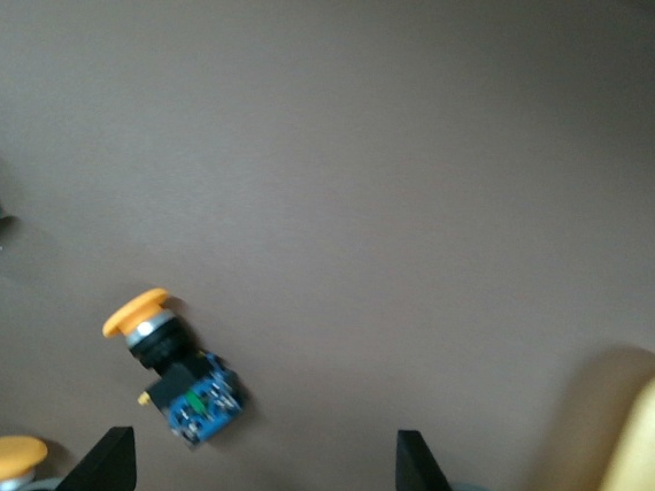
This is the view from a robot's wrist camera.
Question: Which direction, left or right, would you tug the yellow button at (1,459) to get it farther from the middle of the image?
Answer: left

Question: From the camera's view, to sweep the yellow button at (1,459) away from the gripper, do you sweep to the right?
Answer: no

